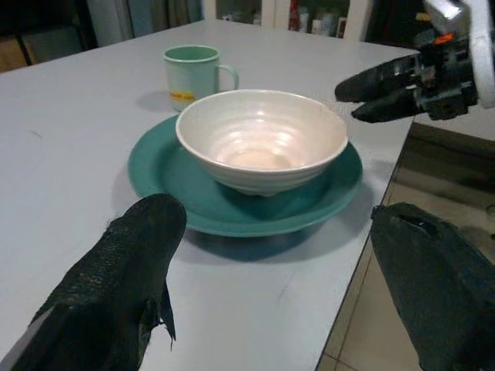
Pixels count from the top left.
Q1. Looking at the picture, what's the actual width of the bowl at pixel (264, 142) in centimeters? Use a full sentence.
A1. To fit around the bowl at pixel (264, 142), the fingers should spread 13.9cm.

